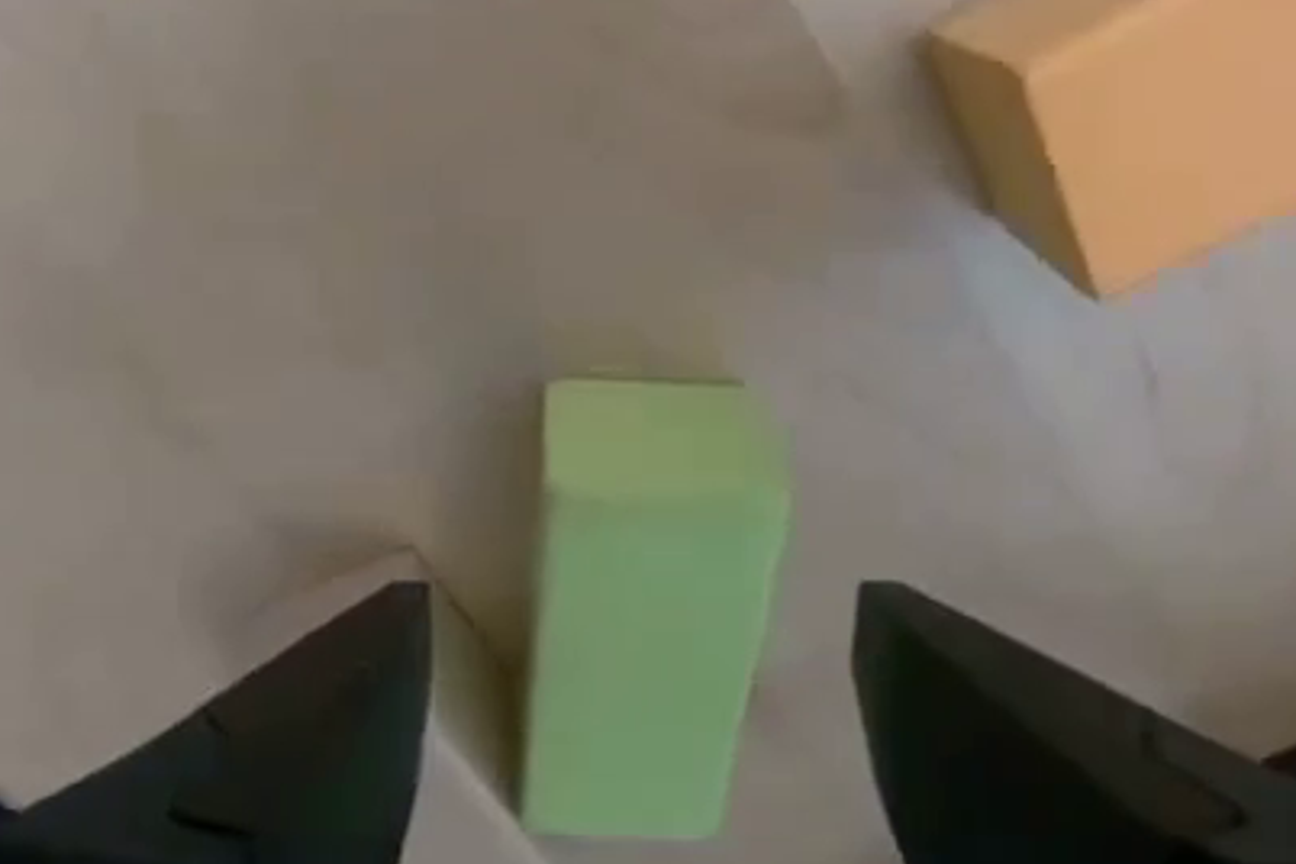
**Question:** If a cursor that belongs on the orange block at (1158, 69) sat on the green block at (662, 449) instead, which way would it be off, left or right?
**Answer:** left

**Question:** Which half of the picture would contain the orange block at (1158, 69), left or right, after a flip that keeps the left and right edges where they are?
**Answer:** right

